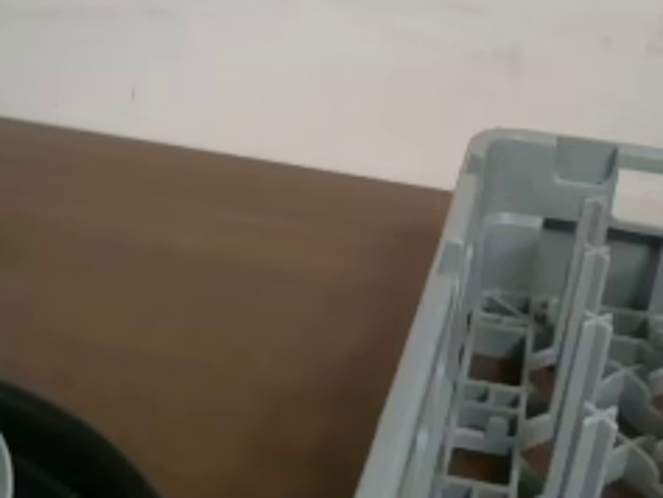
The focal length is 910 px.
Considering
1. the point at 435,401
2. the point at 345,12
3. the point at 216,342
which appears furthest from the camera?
the point at 345,12

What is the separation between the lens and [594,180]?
1.449 ft

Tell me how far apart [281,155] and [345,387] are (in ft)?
0.907

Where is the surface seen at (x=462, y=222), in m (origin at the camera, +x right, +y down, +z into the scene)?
(0.051, -0.010, 0.348)

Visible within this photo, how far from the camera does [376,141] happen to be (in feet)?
2.088

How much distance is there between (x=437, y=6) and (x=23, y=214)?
289 millimetres

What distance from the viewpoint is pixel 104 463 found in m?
0.333

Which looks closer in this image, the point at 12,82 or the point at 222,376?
the point at 222,376

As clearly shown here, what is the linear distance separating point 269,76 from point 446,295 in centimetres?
37.8

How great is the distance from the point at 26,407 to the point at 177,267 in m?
0.171

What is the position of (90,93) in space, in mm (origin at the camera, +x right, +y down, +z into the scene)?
(-176, -114, 686)

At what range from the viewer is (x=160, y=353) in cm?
44.0

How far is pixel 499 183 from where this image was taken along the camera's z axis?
1.455ft

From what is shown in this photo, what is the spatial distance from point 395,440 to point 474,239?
188mm

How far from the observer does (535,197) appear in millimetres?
450

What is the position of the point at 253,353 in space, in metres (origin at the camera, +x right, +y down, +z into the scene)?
(-0.037, 0.051, 0.445)

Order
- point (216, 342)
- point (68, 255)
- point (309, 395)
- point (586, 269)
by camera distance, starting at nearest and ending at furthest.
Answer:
1. point (586, 269)
2. point (309, 395)
3. point (216, 342)
4. point (68, 255)

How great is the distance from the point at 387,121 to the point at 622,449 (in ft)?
1.077

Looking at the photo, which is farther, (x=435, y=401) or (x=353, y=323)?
(x=353, y=323)

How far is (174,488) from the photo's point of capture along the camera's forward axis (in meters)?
0.358

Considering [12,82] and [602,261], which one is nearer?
[602,261]

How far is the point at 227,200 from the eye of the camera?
23.87 inches

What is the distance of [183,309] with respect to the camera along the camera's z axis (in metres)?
0.479
